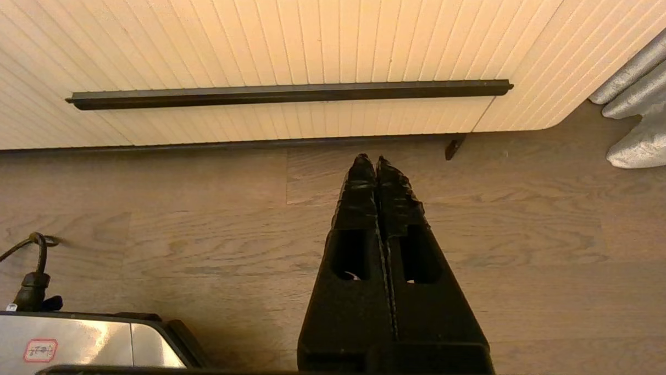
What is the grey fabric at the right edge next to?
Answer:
It is next to the cream ribbed furniture.
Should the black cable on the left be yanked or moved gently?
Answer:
Gently
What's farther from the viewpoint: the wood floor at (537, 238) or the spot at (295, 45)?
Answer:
The wood floor.
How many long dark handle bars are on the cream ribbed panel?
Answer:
One
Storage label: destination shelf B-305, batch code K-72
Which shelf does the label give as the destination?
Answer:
Shelf B-305
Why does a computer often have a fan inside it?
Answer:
A fan moves air through the computer to keep its parts from overheating.
